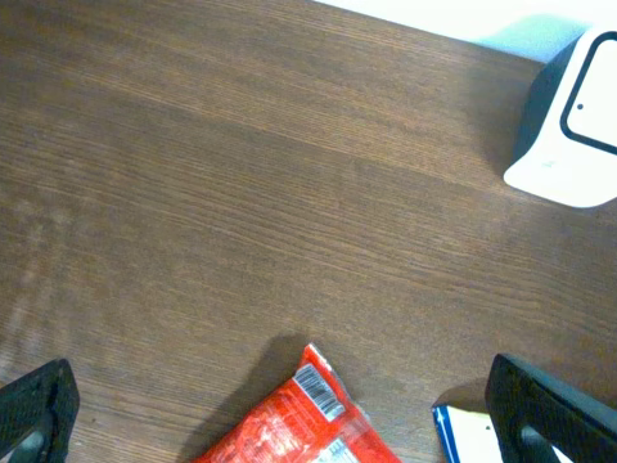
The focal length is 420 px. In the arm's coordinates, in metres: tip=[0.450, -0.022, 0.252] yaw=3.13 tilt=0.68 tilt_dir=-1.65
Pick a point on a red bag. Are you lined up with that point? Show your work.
Red bag: pixel (305, 426)
Spot straight below the gripper: (268, 341)
Gap right in the picture ≈ 0.027 m
Gap up in the picture ≈ -0.057 m
Picture right, in the arm's axes = (cos(yaw), sin(yaw)) = (cos(3.13), sin(3.13)) = (-1.000, 0.012)
Picture up, in the arm's axes = (-sin(yaw), cos(yaw)) = (-0.012, -1.000)
Move = gap right * picture right + gap up * picture up = 0.027 * (-1.000, 0.012) + (-0.057) * (-0.012, -1.000) = (-0.026, 0.057) m
Target = tip + move = (0.450, -0.022) + (-0.026, 0.057) = (0.424, 0.035) m
Length of the move = sqrt((-0.026)^2 + 0.057^2) = 0.063 m
Lined up (within 0.02 m)? 0.063 >= 0.02, so no
